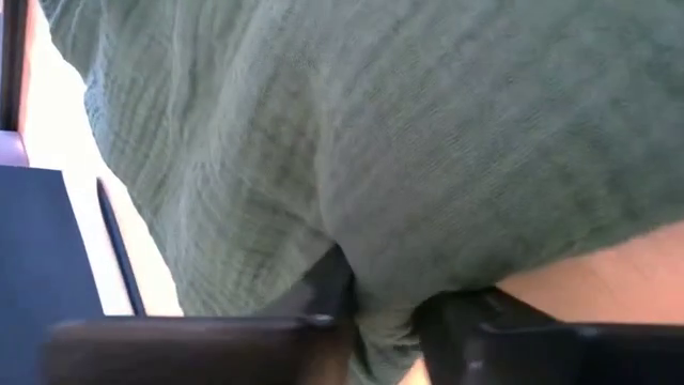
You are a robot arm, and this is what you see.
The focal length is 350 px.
Which is closer to the camera if you compare pixel [469, 216] and pixel [72, 101]?
Answer:
pixel [469, 216]
which is nearer, pixel [362, 101] or pixel [620, 32]
Answer:
pixel [620, 32]
Of pixel [254, 354] and pixel [354, 64], which has the smaller depth?
Answer:
pixel [254, 354]
Distance between pixel [620, 32] and pixel [354, 64] please
[centimeters]
Answer:
5.2 centimeters
What's the straight distance from pixel [362, 101] over to pixel [626, 209]? [centimeters]
Answer:
5.8 centimeters
Could you estimate how far pixel [626, 209] is from the camera? [centimeters]
Answer:
6.6 centimeters
